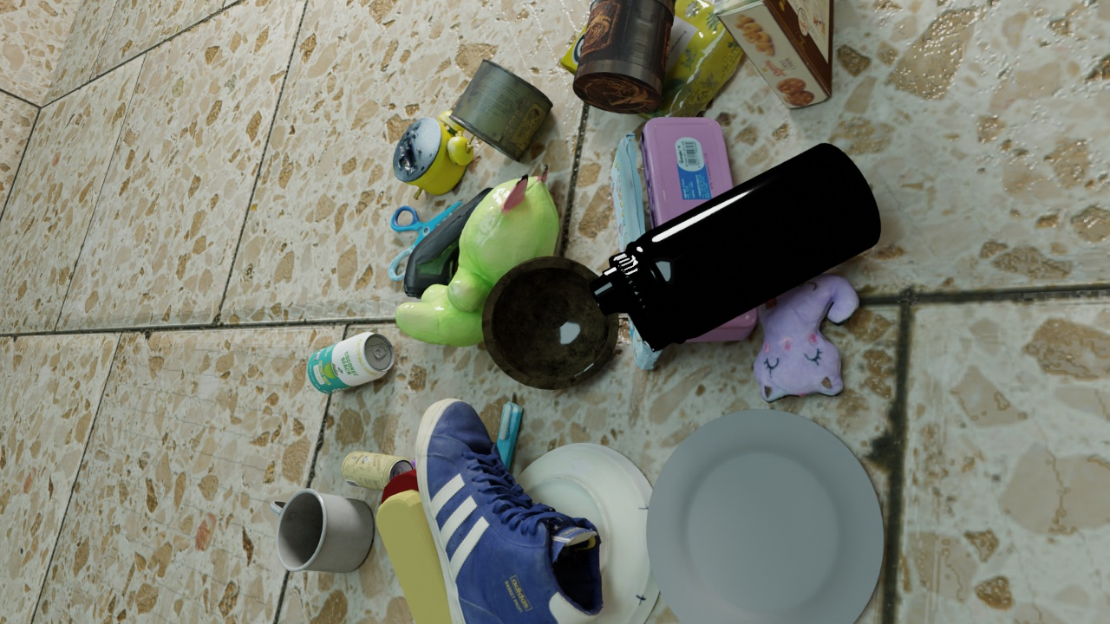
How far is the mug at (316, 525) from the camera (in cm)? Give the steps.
Edge pixels: (277, 531), (374, 530)
Actual size across the view ≈ 10.5 cm
Size in pixels = √((374 - 277)² + (531 - 530)²) = 97 px
Focal length ≈ 800 px
Depth = focal length · actual size / size in pixels = 800 · 10.5 / 97 = 86.6 cm
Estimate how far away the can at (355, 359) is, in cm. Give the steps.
Edge pixels: (308, 377), (393, 346)
Actual size across the view ≈ 10.5 cm
Size in pixels = √((393 - 308)² + (377 - 346)²) = 90 px
Depth = focal length · actual size / size in pixels = 800 · 10.5 / 90 = 93.3 cm
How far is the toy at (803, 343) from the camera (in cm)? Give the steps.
Edge pixels: (825, 274), (825, 395)
Actual size across the view ≈ 9.1 cm
Size in pixels = 395 - 274 = 121 px
Depth = focal length · actual size / size in pixels = 800 · 9.1 / 121 = 60.2 cm
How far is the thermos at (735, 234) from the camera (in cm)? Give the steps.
Edge pixels: (604, 313), (865, 178)
Actual size across the view ≈ 21.6 cm
Size in pixels = √((865 - 604)² + (313 - 178)²) = 294 px
Depth = focal length · actual size / size in pixels = 800 · 21.6 / 294 = 58.8 cm
